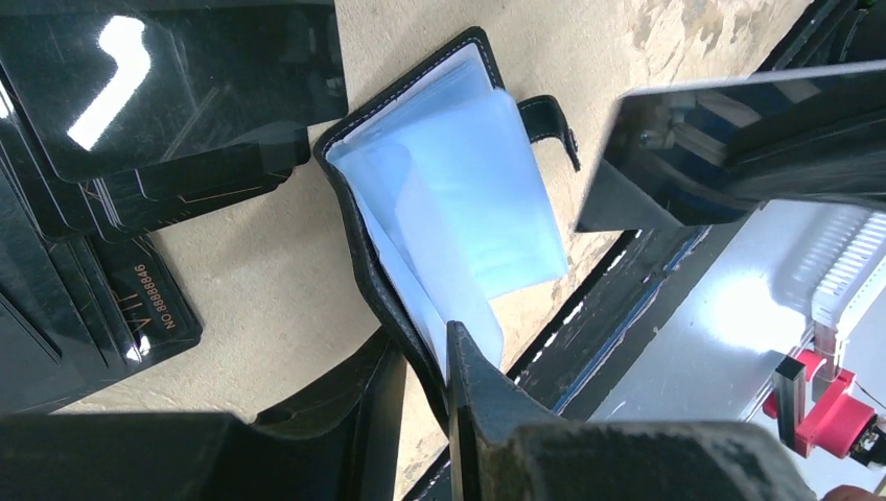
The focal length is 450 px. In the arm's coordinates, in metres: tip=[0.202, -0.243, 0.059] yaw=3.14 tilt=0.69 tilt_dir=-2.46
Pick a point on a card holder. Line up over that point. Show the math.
Card holder: at (444, 68)
Spot straight below the gripper: (362, 267)
Offset right in the picture ≈ 0.035 m
Offset up in the picture ≈ 0.077 m
Picture right, in the arm's axes = (cos(yaw), sin(yaw)) = (cos(3.14), sin(3.14)) = (-1.000, 0.002)
Picture up, in the arm's axes = (-sin(yaw), cos(yaw)) = (-0.002, -1.000)
Move = offset right × picture right + offset up × picture up = 0.035 × (-1.000, 0.002) + 0.077 × (-0.002, -1.000) = (-0.035, -0.077) m
Target = tip + move = (0.202, -0.243) + (-0.035, -0.077) = (0.167, -0.320) m
Distance to move = √((-0.035)² + (-0.077)²) = 0.085 m
Lined up already (within 0.02 m)? 0.085 ≥ 0.02, so no
